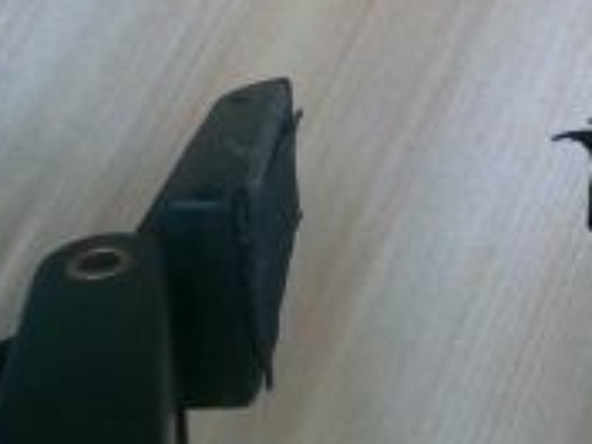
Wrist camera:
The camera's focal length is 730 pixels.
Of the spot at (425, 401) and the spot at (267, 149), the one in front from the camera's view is the spot at (267, 149).
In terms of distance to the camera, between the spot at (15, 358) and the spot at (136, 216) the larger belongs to the spot at (136, 216).
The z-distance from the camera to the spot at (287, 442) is 17.2 cm.
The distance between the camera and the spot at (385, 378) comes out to 17.4 cm.
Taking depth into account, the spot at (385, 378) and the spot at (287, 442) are 2.6 cm apart.
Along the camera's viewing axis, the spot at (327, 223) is 17.5 cm out.
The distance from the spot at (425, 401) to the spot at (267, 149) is 10.2 cm.
